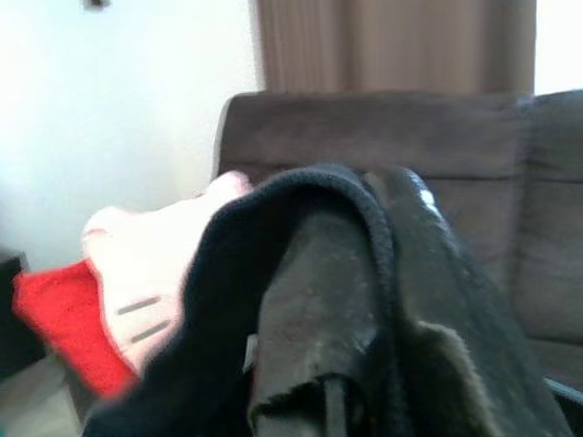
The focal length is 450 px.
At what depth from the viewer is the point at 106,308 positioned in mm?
765

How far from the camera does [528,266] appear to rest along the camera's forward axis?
0.876 m

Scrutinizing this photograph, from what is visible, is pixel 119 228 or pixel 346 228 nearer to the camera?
pixel 346 228

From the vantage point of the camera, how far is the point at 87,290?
86.5 cm

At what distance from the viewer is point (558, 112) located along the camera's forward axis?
90.0 cm

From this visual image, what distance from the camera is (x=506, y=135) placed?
92.8 cm

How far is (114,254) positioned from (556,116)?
904mm

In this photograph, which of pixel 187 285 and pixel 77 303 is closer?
pixel 187 285

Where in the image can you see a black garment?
(299, 273)

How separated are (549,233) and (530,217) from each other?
4.8 centimetres

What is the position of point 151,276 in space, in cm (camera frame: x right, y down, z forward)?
(-24.6, 10.2, 78.6)

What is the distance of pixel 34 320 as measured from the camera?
833 mm

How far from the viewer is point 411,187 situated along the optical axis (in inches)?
2.91

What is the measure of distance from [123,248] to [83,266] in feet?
0.501

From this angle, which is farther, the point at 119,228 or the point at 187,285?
the point at 119,228

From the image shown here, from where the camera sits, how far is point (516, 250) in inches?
35.34

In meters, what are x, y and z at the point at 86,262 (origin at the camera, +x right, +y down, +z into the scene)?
(-0.412, 0.088, 0.893)

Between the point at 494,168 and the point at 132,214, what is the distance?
738 mm
